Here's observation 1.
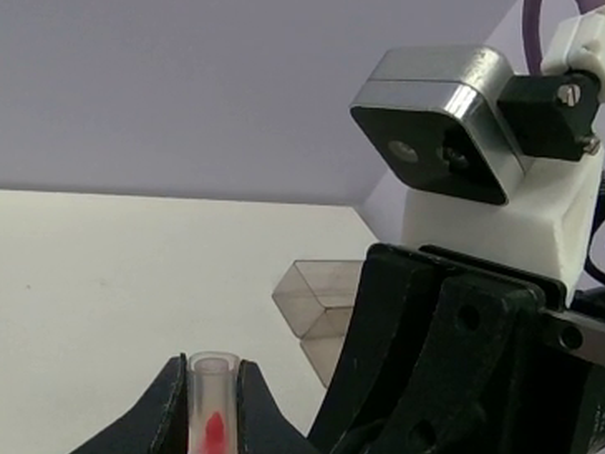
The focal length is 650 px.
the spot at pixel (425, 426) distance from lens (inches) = 6.7
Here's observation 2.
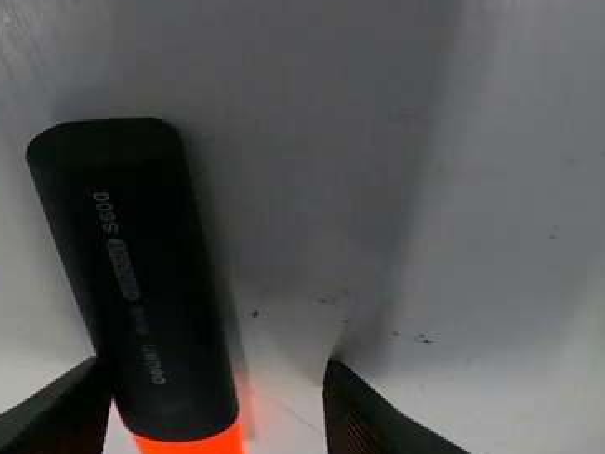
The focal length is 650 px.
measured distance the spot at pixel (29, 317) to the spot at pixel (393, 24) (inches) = 3.7
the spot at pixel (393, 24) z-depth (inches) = 3.6
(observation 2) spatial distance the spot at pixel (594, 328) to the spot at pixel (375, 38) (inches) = 3.2
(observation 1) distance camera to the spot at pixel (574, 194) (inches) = 7.1
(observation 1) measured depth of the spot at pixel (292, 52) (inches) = 31.7
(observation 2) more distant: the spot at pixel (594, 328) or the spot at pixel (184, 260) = spot at pixel (594, 328)
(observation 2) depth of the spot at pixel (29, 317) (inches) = 5.3
